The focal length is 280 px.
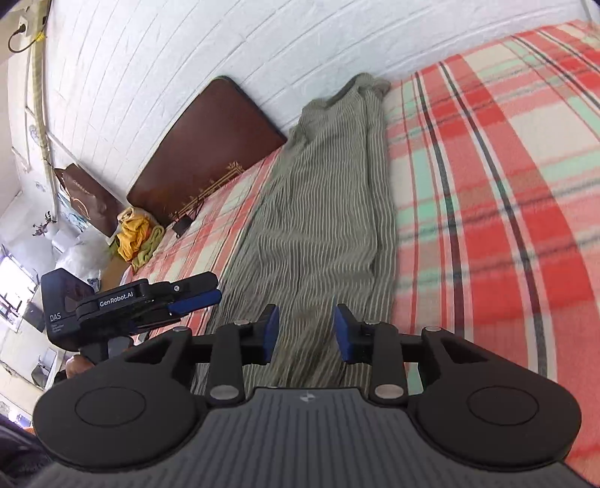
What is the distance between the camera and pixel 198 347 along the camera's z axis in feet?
0.292

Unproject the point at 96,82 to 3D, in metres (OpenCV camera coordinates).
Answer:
(-0.692, -0.521, 0.611)

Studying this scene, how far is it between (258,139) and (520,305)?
672mm

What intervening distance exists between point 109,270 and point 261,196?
52.29 inches

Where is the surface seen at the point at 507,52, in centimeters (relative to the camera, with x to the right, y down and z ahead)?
(29.4, -27.9, 26.2)

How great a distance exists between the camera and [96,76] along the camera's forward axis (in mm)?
591

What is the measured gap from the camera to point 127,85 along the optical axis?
615mm

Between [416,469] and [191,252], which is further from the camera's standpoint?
[191,252]

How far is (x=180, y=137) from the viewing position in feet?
2.396

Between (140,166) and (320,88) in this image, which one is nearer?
(320,88)

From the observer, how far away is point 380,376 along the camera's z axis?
0.211ft

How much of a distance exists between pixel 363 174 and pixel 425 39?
1.192ft

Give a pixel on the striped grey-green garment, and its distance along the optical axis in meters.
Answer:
(318, 210), 0.305 meters

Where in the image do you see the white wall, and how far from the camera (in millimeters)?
[158,56], 532 millimeters

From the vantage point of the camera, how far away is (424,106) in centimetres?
33.1

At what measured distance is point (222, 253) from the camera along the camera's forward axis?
50.2 centimetres

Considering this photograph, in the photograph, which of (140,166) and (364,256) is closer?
(364,256)

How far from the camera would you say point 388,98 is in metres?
0.413

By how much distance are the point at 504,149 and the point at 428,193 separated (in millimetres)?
90
